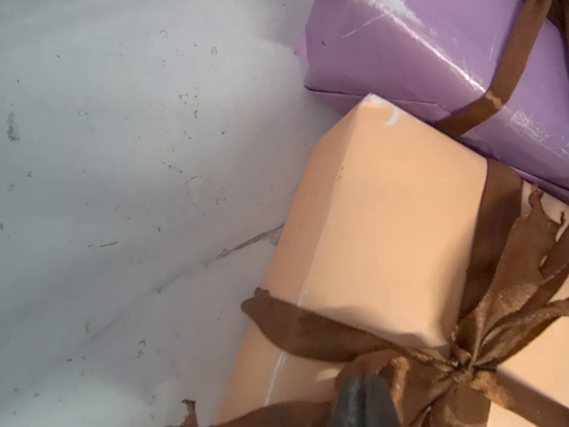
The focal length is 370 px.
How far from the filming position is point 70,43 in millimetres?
168

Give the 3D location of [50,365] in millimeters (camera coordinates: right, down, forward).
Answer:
(-79, 50, 157)

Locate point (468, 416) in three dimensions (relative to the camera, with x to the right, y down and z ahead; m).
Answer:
(0.061, 0.063, 0.116)

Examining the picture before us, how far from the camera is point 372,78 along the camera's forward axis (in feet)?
0.472

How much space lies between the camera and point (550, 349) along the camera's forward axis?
13.0cm

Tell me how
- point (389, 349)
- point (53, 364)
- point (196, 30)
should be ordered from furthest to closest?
point (196, 30) → point (53, 364) → point (389, 349)

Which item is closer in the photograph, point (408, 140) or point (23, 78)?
point (408, 140)

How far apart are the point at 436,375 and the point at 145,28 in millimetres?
175

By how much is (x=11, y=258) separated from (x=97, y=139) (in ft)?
0.158

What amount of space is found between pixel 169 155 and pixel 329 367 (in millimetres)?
108

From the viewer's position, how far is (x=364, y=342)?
4.39 inches

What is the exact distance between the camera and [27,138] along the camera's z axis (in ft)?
0.533

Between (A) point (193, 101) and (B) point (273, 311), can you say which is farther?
(A) point (193, 101)

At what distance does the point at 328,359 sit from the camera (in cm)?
11.1

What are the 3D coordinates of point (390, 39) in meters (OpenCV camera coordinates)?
(0.037, -0.056, 0.119)

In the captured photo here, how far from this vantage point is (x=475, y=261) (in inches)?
4.89

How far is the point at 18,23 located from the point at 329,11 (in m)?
0.121

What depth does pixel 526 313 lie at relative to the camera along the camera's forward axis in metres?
0.118

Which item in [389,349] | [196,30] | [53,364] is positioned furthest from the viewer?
[196,30]

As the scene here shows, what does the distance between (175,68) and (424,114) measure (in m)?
0.111

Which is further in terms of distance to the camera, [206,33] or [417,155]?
[206,33]

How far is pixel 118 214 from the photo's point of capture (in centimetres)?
16.6

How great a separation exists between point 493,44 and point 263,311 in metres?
0.122
